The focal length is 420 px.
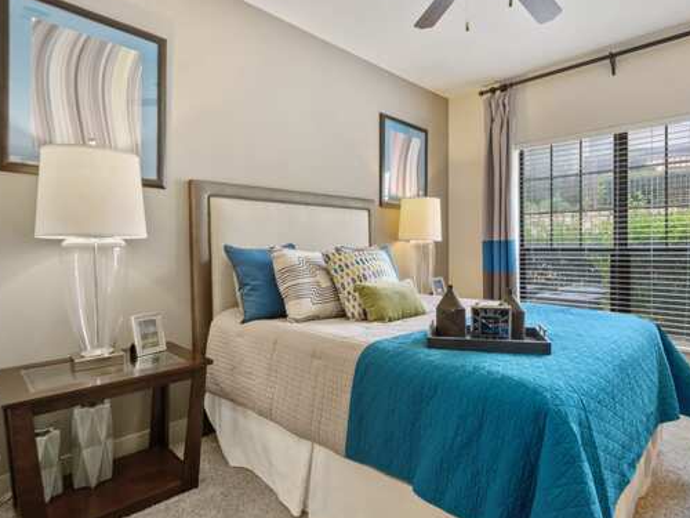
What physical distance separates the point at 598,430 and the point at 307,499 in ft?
3.86

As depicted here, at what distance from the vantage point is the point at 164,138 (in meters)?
2.41

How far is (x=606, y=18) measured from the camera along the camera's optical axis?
2.77 m

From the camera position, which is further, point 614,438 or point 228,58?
point 228,58

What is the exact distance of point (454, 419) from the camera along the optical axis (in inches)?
46.6

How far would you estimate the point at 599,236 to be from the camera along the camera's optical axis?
11.1ft

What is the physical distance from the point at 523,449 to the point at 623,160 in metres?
3.13

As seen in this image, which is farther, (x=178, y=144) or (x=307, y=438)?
(x=178, y=144)

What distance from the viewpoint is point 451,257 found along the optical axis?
14.3 feet

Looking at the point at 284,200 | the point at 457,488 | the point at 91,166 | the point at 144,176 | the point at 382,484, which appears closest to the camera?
the point at 457,488

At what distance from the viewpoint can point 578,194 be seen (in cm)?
352

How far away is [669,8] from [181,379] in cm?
366

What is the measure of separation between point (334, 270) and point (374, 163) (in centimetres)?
155

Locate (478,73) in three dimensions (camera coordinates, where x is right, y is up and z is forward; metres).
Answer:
(1.20, 1.66, 3.73)

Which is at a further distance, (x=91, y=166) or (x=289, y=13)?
(x=289, y=13)

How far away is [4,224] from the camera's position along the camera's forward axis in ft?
6.50

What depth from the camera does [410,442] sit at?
4.32 feet

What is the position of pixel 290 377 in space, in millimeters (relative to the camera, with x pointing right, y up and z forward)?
(-224, -502, 1818)

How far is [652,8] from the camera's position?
8.67ft

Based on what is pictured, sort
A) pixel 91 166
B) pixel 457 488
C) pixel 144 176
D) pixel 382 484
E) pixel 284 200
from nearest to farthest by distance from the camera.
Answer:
pixel 457 488 < pixel 382 484 < pixel 91 166 < pixel 144 176 < pixel 284 200

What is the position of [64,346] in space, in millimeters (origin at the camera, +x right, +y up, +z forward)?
(-1307, -410, 2125)

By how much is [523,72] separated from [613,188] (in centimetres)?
129

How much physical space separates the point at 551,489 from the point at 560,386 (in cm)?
27
